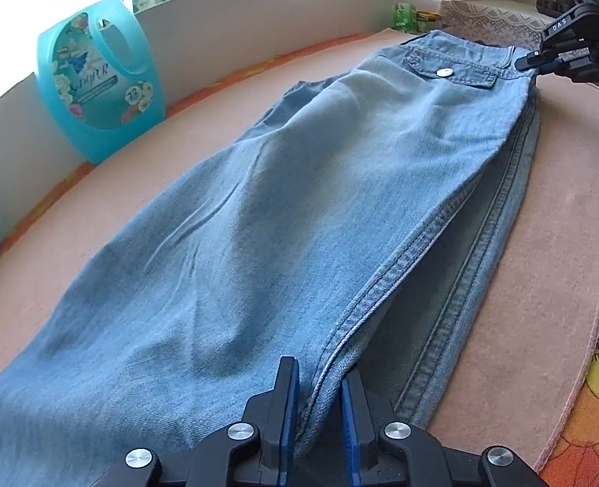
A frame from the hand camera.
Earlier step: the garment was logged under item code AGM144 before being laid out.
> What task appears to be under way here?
Two grippers seem to be handling a pair of jeans, probably to fold or straighten them.
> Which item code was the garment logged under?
The garment was logged under item code AGM144.
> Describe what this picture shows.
A pair of blue jeans is laid out on a pinkish surface, with a black gripper at the near end, another at the waist end, and a turquoise bottle off to the side.
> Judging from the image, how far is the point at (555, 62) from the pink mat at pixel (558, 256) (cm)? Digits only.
18.3
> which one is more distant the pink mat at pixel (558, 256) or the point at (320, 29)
point at (320, 29)
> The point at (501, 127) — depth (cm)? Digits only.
20.2
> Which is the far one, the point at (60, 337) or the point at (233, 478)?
point at (60, 337)
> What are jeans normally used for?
They are worn as clothing on the legs and lower body.
